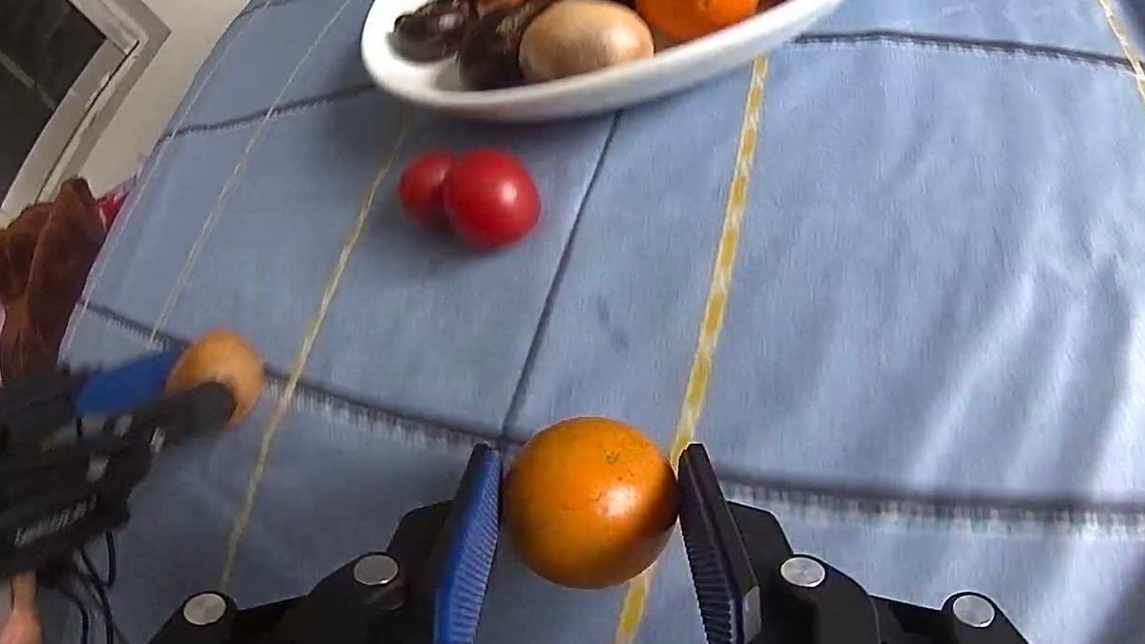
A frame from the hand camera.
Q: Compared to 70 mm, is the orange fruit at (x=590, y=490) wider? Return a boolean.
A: false
